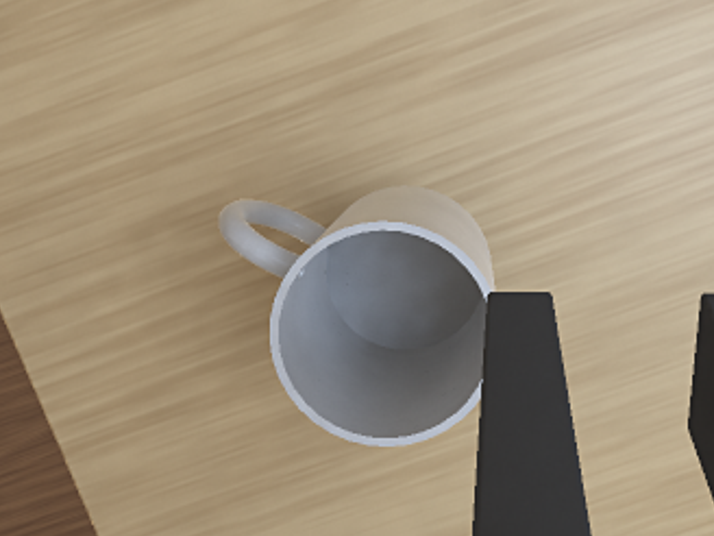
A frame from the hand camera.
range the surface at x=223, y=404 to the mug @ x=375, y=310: 0.086 meters
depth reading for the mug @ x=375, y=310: 0.437 meters
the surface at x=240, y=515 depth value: 0.468 meters
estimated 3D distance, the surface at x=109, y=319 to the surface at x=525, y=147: 0.208 meters
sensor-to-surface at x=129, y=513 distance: 0.474 meters
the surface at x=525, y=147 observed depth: 0.419 meters
